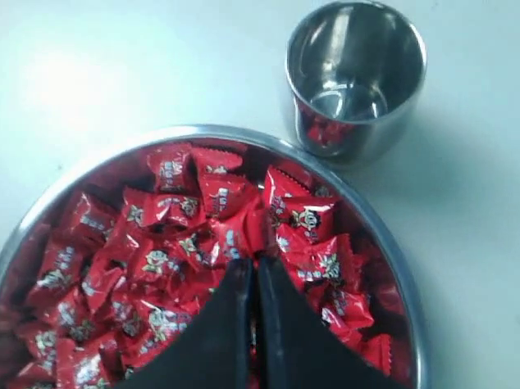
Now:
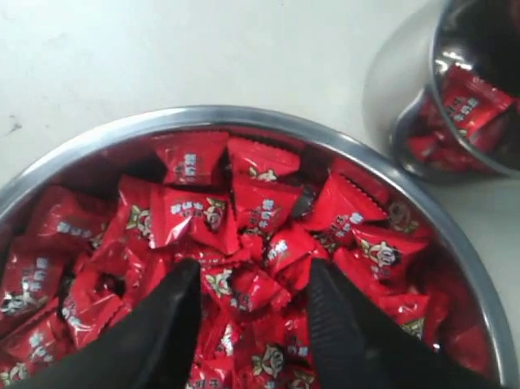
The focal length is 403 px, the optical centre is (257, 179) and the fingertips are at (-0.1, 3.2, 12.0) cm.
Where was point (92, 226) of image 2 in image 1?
[104, 221]
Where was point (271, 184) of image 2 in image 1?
[223, 176]
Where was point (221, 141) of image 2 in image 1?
[186, 149]
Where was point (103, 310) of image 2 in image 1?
[110, 279]
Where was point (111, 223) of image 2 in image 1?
[118, 221]
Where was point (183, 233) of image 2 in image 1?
[164, 216]
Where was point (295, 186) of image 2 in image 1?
[239, 176]
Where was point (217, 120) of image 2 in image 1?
[182, 135]
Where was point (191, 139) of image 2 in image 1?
[167, 150]
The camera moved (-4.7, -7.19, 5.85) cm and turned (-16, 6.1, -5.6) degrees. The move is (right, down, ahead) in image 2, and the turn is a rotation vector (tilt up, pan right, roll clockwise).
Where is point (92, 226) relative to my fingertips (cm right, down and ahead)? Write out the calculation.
Match in image 1: (104, 221)
Lens distortion: small
Without the rotation = (104, 221) rotated by (16, -6.1, 5.6) degrees = (52, 88)
Shift in y = 88 - 226 = -138 px
Pixels from centre = 88 - 179 = -91 px
Depth = (focal length × move down - pixels from centre × move ahead) / shift = (403 × (-7.19) - (-91) × 5.85) / (-138) = (-2897.57 - (-532.35)) / (-138) = -2365.22 / (-138) = 17.1 cm
Right of the camera = (x - centre x) × depth / focal length = (92 - 257) × 17.1 / 403 = -7.0 cm
Down from the camera = (y - centre y) × depth / focal length = (226 - 179) × 17.1 / 403 = 2.0 cm
From the fingertips = (right, down, depth) - fingertips = (-7.0, 2.0, 17.1) - (-0.1, 3.2, 12.0) = (-6.9, -1.2, 5.1) cm
Would the fingertips close on that exact spot? no
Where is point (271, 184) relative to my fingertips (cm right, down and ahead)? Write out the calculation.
Match in image 1: (223, 176)
Lens distortion: small
Without the rotation = (223, 176) rotated by (16, -6.1, 5.6) degrees = (183, 54)
Shift in y = 54 - 184 = -130 px
Pixels from centre = 54 - 179 = -125 px
Depth = (focal length × move down - pixels from centre × move ahead) / shift = (403 × (-7.19) - (-125) × 5.85) / (-130) = (-2897.57 - (-731.25)) / (-130) = -2166.32 / (-130) = 16.7 cm
Right of the camera = (x - centre x) × depth / focal length = (271 - 257) × 16.7 / 403 = 0.6 cm
Down from the camera = (y - centre y) × depth / focal length = (184 - 179) × 16.7 / 403 = 0.2 cm
From the fingertips = (right, down, depth) - fingertips = (0.6, 0.2, 16.7) - (-0.1, 3.2, 12.0) = (0.7, -3.0, 4.7) cm
Would the fingertips close on that exact spot? no
